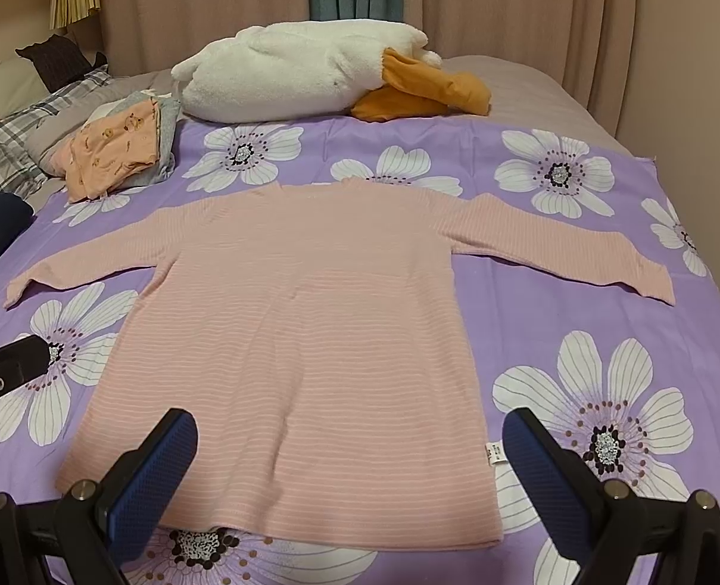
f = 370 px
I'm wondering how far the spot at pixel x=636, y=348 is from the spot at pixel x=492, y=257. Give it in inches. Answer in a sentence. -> The distance is about 8.0 in.
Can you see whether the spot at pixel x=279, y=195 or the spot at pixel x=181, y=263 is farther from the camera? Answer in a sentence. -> The spot at pixel x=279, y=195 is further.
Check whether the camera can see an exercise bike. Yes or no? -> No.
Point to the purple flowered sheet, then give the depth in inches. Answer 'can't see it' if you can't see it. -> x=561, y=299, 14.3 in
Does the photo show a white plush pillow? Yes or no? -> Yes.
